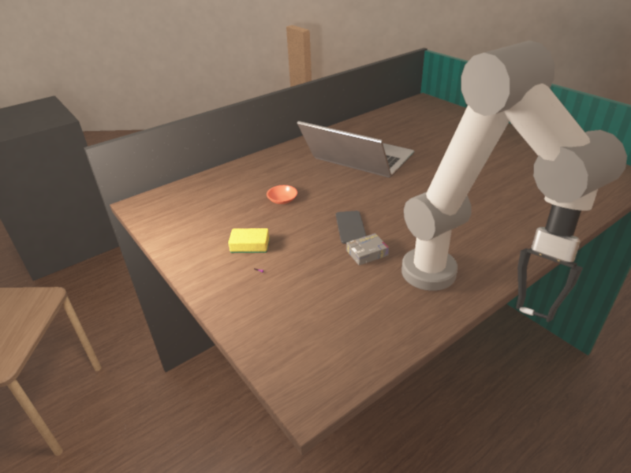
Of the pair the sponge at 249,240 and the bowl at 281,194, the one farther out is the bowl.
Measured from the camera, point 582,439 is 5.7 ft away.
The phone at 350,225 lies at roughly 4.5 ft from the camera.
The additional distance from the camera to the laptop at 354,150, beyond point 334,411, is 2.1 ft.
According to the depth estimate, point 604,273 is 6.0 ft from the camera.
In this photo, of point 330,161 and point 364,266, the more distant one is point 330,161.
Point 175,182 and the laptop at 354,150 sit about 2.0 ft from each other.
